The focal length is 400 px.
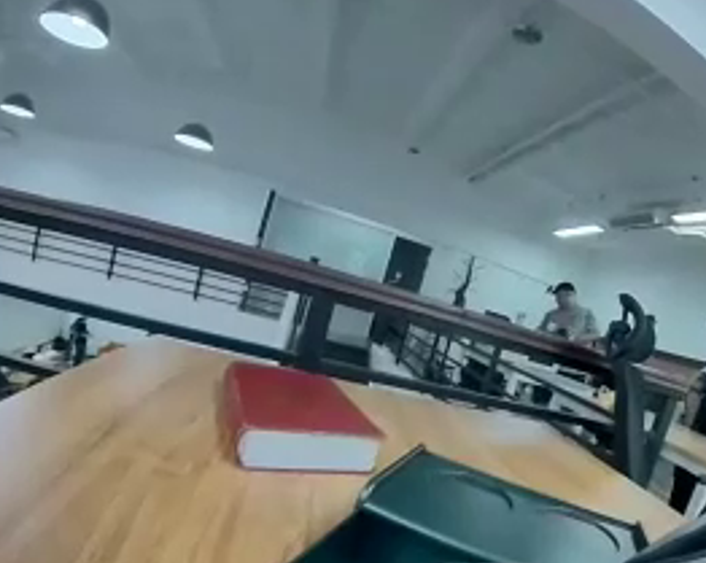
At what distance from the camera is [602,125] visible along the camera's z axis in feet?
11.92

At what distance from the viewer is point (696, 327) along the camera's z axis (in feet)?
13.54

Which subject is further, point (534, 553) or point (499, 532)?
point (499, 532)

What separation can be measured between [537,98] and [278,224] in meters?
3.92

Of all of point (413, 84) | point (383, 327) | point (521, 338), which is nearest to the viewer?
point (521, 338)

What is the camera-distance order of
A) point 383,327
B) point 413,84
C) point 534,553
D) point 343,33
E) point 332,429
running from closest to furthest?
1. point 534,553
2. point 332,429
3. point 343,33
4. point 413,84
5. point 383,327

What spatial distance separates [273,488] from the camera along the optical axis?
391mm

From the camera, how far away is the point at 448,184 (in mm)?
6003

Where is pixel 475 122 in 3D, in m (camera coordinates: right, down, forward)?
(1.371, -1.941, 4.704)

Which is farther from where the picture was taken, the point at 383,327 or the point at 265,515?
the point at 383,327

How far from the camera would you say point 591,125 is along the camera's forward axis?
372.9 cm

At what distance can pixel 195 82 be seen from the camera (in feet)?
17.97

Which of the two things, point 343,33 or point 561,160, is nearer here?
point 343,33

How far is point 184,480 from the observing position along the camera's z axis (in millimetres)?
367

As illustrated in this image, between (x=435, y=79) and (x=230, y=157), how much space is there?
118.71 inches

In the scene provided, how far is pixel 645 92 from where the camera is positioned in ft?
9.55

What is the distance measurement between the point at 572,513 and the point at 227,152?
620.1 centimetres

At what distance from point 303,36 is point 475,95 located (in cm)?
191.3

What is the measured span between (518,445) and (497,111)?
4445 millimetres

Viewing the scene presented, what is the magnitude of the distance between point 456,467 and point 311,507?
0.497 ft

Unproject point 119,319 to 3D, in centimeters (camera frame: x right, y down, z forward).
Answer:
(-59.3, 7.6, 102.4)

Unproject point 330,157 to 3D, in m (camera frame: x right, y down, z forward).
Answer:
(-0.348, -1.737, 5.897)

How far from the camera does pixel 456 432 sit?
2.391ft
